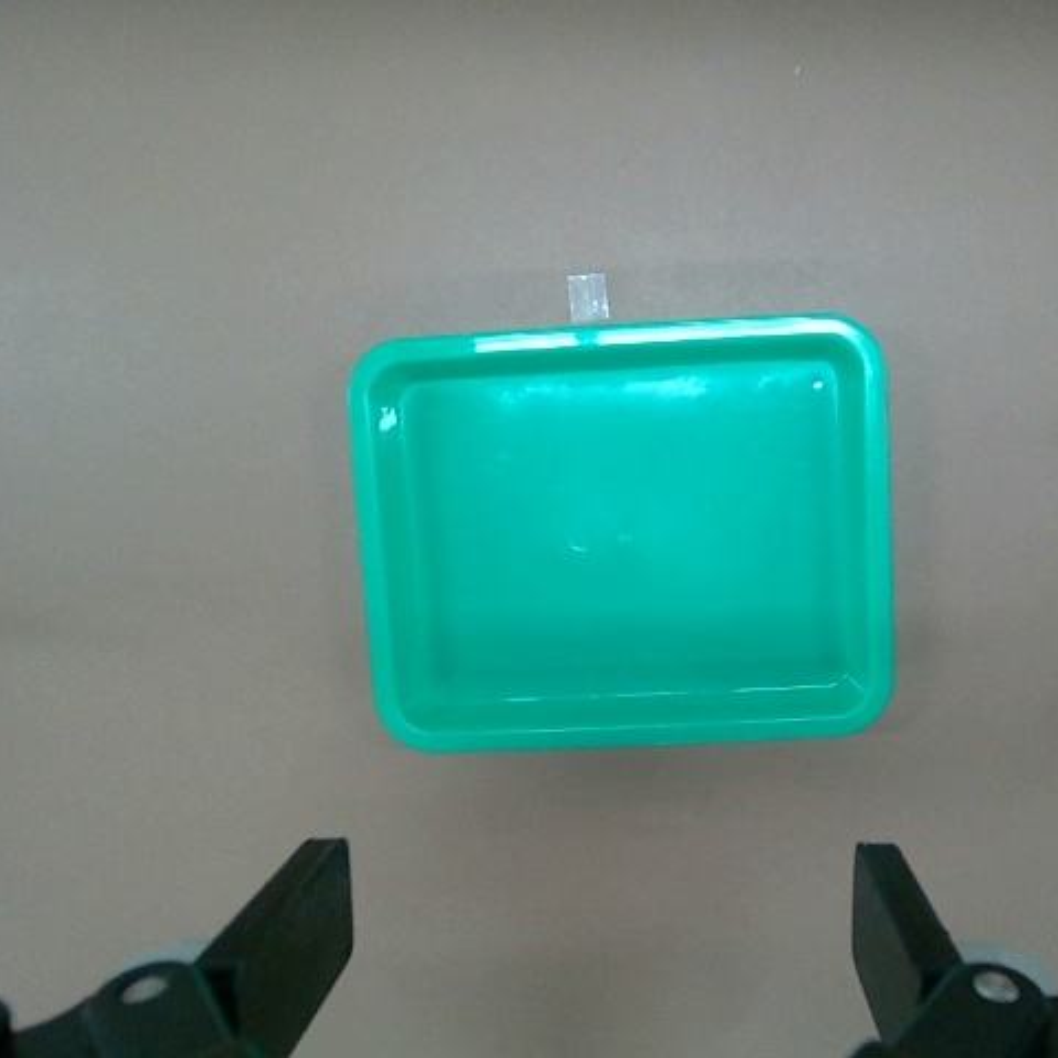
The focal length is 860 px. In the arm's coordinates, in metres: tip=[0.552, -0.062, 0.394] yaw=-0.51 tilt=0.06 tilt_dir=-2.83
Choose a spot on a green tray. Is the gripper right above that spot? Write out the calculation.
Green tray: pixel (624, 545)
Where the gripper would land: (668, 553)
Error right in the picture: about -0.028 m
Error up in the picture: about 0.006 m
Picture right, in the arm's axes = (cos(yaw), sin(yaw)) = (cos(-0.51), sin(-0.51)) = (0.873, -0.488)
Picture up, in the arm's axes = (-sin(yaw), cos(yaw)) = (0.488, 0.873)
Move = error right * picture right + error up * picture up = -0.028 * (0.873, -0.488) + 0.006 * (0.488, 0.873) = (-0.022, 0.019) m
New position = tip + move = (0.552, -0.062) + (-0.022, 0.019) = (0.530, -0.043) m
Distance to move = sqrt((-0.022)^2 + 0.019^2) = 0.029 m
Lined up (within 0.02 m)? 0.029 >= 0.02, so no
